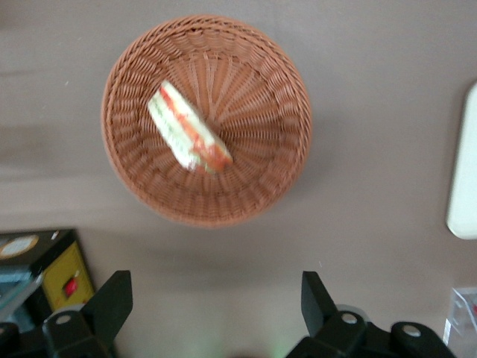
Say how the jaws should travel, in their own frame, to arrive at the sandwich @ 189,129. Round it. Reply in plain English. Relative to the jaws and in their own frame, the sandwich @ 189,129 is 0.05 metres left, 0.08 metres up and 0.20 metres forward.
